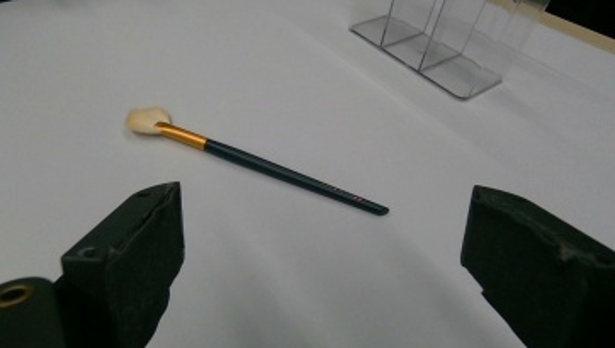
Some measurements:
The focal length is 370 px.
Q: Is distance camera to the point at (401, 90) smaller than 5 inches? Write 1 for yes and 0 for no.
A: 0
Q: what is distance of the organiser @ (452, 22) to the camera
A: About 10 inches
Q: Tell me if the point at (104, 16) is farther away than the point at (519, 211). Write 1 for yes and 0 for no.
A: 1
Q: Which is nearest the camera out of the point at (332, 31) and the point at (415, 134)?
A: The point at (415, 134)
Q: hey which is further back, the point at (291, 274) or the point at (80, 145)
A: The point at (80, 145)
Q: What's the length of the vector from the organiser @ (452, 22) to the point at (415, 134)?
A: About 3 inches
